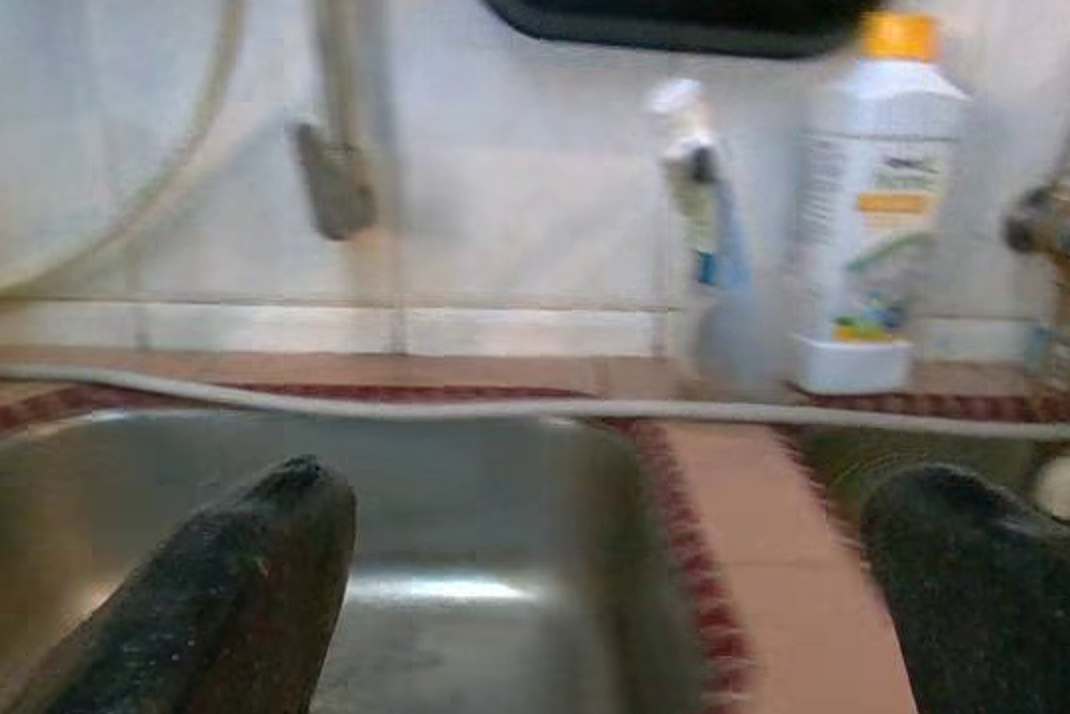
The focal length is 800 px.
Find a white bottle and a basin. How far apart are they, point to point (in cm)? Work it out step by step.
White bottle: at (885, 125), depth ≈ 46.2 cm
Basin: at (521, 659), depth ≈ 53.3 cm
Offset across the image ≈ 39.2 cm
Depth offset = 53.3 - 46.2 = 7.1 cm
Total distance = √(offset across the image² + depth offset²) = √(39.2² + 7.1²) = 39.8 cm
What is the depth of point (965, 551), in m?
0.079
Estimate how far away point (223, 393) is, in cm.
52.3
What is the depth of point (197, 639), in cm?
6.1
